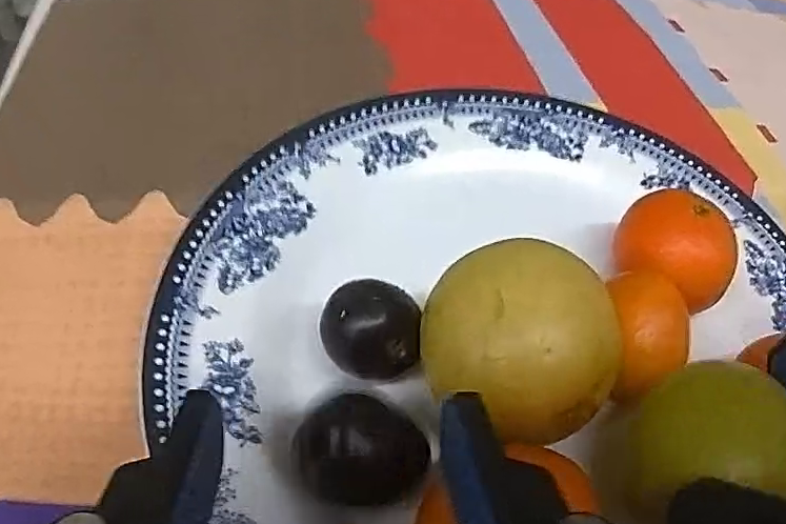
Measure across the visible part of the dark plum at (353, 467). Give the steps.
Physical span ≈ 2.6 cm
Edges: (334, 506), (386, 402)
Span in the image = √((386 − 334)² + (506 − 402)²) = 116 px
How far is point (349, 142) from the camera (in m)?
0.217
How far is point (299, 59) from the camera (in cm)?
27.3
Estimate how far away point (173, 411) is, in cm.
14.7
